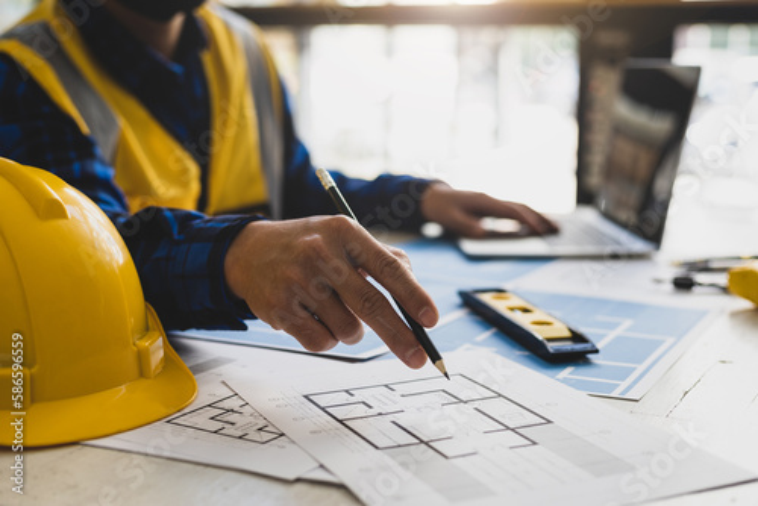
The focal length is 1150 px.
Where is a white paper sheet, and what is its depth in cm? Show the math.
Location: (228, 418)
Edges: (85, 443), (343, 367)
Apparent size = √((343 − 85)² + (443 − 367)²) = 269 px
Physical size ≈ 17.8 cm
Distance = focal length × physical size ÷ apparent size = 1150 × 17.8 ÷ 269 = 76.1 cm
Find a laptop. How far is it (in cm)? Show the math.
Location: (623, 171)
Edges: (563, 256), (696, 68)
Apparent size = √((696 − 563)² + (256 − 68)²) = 230 px
Physical size ≈ 27.4 cm
Distance = focal length × physical size ÷ apparent size = 1150 × 27.4 ÷ 230 = 137.0 cm
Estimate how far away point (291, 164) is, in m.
1.536
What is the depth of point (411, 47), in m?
1.720
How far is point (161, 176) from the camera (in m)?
1.264
